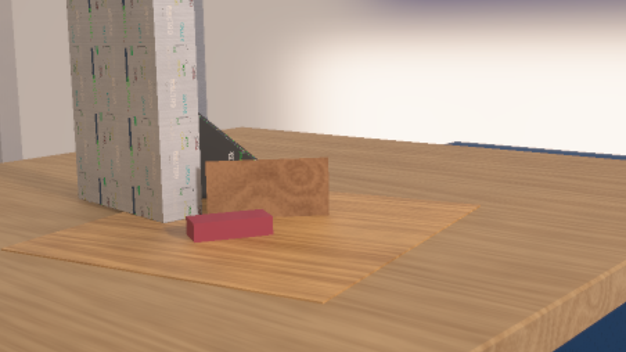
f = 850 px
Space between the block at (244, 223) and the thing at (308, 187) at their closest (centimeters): 3.1
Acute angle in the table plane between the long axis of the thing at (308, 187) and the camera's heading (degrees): 84
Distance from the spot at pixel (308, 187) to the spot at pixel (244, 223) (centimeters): 8.4
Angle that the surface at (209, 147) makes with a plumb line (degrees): 0
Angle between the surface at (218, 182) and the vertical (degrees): 0
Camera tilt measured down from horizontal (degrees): 10
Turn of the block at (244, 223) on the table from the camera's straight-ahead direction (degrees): 70
